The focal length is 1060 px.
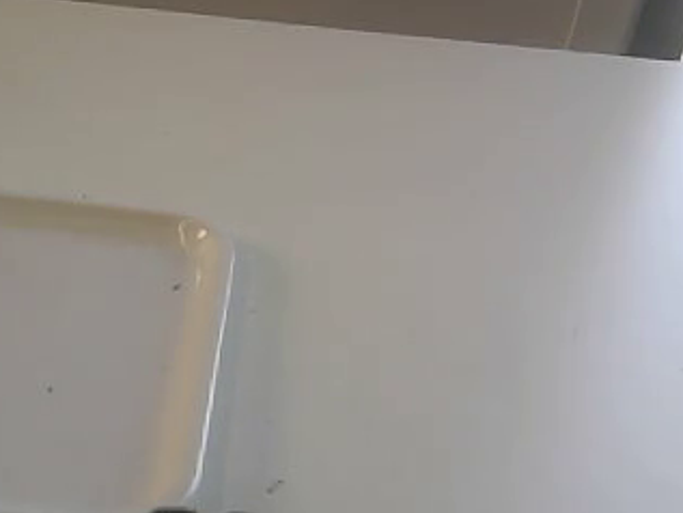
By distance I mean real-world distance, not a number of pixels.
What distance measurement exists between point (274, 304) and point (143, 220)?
0.271 feet

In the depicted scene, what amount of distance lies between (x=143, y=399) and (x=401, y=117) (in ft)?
0.99

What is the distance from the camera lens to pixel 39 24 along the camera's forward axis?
0.70 m

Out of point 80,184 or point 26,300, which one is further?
point 80,184

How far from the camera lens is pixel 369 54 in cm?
71.0

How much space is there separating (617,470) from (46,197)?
0.899ft

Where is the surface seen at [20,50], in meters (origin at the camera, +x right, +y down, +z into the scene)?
(-0.201, -0.130, 0.655)

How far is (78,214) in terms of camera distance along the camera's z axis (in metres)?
0.49

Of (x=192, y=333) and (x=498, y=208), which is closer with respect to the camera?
(x=192, y=333)

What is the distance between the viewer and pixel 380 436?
1.276 feet

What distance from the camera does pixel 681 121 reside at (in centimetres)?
67.0

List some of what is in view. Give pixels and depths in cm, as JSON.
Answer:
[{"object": "tray", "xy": [205, 369], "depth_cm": 40.5}]

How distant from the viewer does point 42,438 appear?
1.189 ft

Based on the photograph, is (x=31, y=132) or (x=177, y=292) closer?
(x=177, y=292)

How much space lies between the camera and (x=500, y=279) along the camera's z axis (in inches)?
19.43

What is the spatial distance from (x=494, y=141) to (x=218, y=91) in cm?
16.3

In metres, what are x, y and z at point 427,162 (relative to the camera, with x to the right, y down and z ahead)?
(0.046, -0.050, 0.585)

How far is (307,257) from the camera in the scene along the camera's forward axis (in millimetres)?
489
